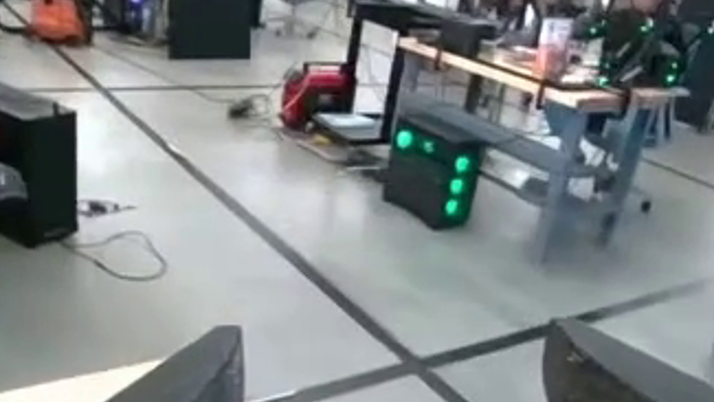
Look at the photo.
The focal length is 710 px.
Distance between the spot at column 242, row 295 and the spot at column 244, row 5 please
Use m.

Around 3.57 meters.

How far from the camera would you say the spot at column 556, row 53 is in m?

3.39 meters, roughly.

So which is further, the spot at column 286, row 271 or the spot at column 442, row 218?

The spot at column 442, row 218 is further.

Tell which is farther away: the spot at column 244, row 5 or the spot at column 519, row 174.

It would be the spot at column 244, row 5.

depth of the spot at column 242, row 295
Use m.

The camera is 2.85 meters from the spot at column 242, row 295.

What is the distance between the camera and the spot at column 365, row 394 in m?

That's 2.38 meters.

